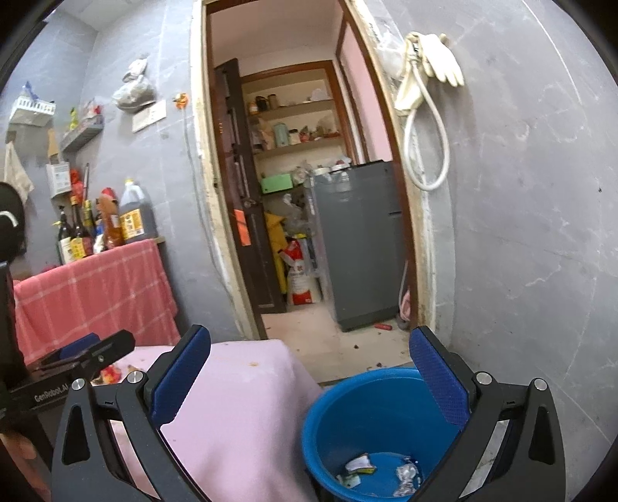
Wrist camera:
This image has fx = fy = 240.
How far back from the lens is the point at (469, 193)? Approximately 60.5 centimeters.
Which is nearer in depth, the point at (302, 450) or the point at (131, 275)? The point at (302, 450).
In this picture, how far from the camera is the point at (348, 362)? Approximately 102.1 centimeters.
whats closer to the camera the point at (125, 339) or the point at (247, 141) The point at (125, 339).
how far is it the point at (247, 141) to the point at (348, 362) Approximately 150.3 centimeters.
